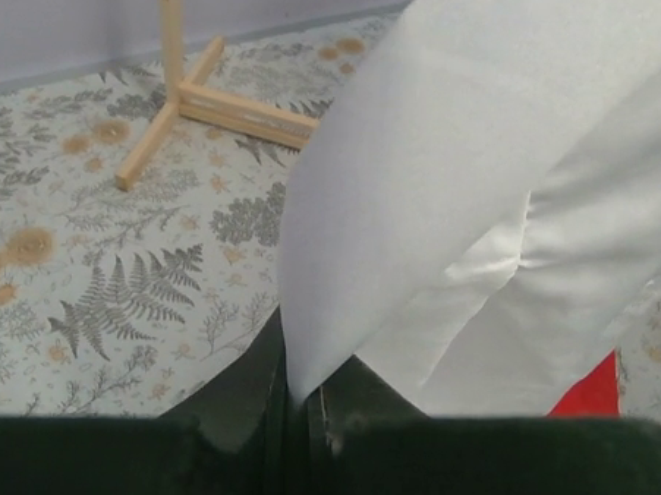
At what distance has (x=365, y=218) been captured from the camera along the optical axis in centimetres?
10.0

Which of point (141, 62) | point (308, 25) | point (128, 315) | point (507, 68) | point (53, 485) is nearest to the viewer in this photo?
point (53, 485)

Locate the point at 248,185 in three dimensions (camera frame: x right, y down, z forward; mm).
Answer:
(-91, -69, 625)

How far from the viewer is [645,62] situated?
10.5cm

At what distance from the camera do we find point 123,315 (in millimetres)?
511

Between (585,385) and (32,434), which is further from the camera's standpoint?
(585,385)

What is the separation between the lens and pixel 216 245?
0.572 meters

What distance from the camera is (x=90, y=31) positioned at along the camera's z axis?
692 mm

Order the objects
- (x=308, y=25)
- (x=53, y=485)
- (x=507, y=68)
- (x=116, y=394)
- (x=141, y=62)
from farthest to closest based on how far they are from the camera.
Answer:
(x=308, y=25), (x=141, y=62), (x=116, y=394), (x=507, y=68), (x=53, y=485)

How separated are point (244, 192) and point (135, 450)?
1.955 feet

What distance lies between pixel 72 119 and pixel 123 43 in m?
0.146

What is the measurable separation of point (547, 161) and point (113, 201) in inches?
21.72

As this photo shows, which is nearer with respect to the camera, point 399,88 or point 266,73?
point 399,88

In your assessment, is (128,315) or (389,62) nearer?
(389,62)

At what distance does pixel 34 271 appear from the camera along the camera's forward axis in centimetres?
52.4

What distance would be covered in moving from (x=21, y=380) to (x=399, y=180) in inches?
18.44

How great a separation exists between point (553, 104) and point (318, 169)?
0.142 ft

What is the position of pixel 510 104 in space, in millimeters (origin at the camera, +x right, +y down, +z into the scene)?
(32, -25, 100)

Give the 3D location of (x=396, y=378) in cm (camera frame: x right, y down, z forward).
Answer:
(2.0, 3.9, 17.2)

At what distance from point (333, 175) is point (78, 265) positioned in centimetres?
49.4

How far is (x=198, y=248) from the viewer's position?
22.34 inches

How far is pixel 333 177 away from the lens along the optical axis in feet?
0.341

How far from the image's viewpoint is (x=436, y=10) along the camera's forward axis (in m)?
0.100
